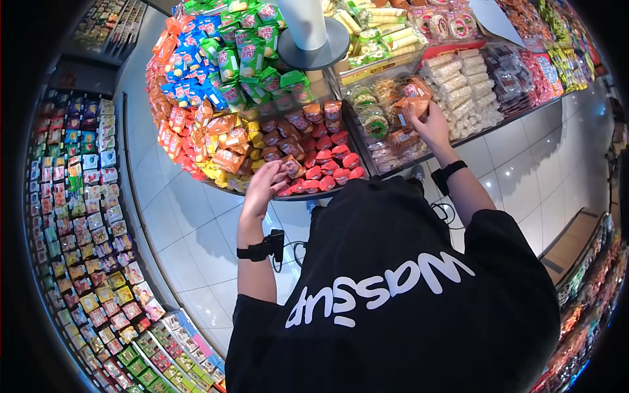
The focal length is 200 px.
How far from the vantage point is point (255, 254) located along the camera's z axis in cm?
38.3

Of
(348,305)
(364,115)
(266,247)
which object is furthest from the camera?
(364,115)

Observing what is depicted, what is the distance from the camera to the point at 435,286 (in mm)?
189

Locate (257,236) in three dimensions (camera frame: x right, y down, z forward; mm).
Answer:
(-143, 83, 388)

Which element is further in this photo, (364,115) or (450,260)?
(364,115)

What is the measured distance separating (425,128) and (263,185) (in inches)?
15.87

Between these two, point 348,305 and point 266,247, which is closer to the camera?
point 348,305

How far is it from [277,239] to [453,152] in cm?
45.7

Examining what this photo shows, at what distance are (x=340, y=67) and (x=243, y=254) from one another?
502 millimetres

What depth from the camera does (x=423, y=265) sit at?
22.9 centimetres

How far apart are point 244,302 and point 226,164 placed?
38.3 centimetres

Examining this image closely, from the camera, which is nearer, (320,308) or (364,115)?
(320,308)

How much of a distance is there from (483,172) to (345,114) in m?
1.51

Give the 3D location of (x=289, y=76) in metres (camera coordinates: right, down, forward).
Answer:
(-0.084, -0.266, 0.389)

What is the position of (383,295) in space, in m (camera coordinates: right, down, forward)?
(0.067, 0.120, 0.214)

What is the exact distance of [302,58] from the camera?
0.39m

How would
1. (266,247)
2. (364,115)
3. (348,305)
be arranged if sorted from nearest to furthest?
(348,305) < (266,247) < (364,115)

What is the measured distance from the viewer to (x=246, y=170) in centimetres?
61.7

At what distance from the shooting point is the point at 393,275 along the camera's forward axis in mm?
233

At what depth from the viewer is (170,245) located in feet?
5.62

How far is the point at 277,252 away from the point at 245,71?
1.362 feet

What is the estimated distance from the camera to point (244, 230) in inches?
14.61

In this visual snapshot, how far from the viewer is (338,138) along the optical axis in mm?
661
